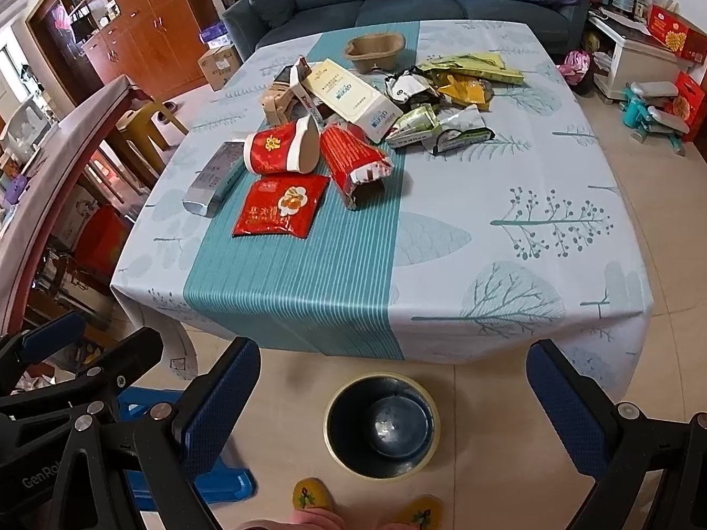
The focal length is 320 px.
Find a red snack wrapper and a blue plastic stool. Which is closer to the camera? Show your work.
Red snack wrapper: pixel (356, 164), depth: about 29.2 cm
Blue plastic stool: pixel (225, 484), depth: about 67.1 cm
Comparison: 29.2 < 67.1
Closer: red snack wrapper
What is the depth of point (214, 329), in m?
0.40
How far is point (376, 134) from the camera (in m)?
0.36
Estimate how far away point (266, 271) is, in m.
0.30
